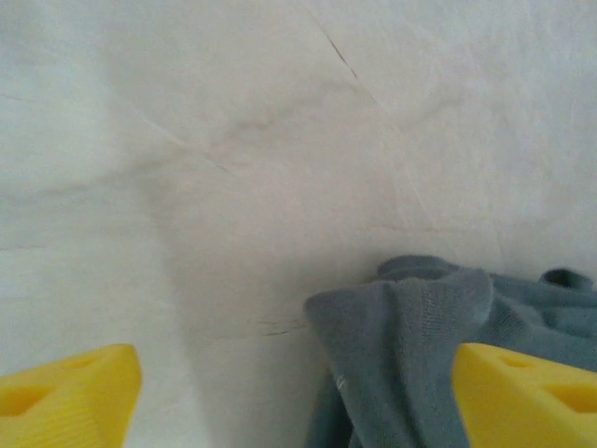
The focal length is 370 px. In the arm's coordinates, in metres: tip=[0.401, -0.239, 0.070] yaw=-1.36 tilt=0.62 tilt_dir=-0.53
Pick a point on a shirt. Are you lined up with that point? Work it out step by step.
Shirt: pixel (419, 345)
Going straight down, the gripper lands at: (239, 320)
Gap right in the image ≈ 0.046 m
Gap up in the image ≈ -0.004 m
Image right, in the arm's axes = (cos(yaw), sin(yaw)) = (cos(-1.36), sin(-1.36)) = (0.209, -0.978)
Image up, in the arm's axes = (-sin(yaw), cos(yaw)) = (0.978, 0.209)
Move = gap right × image right + gap up × image up = 0.046 × (0.209, -0.978) + (-0.004) × (0.978, 0.209) = (0.006, -0.046) m
Goal = tip + move = (0.401, -0.239) + (0.006, -0.046) = (0.407, -0.285) m
Distance to move = √(0.006² + (-0.046)²) = 0.046 m
Lined up (within 0.02 m)? 0.046 ≥ 0.02, so no
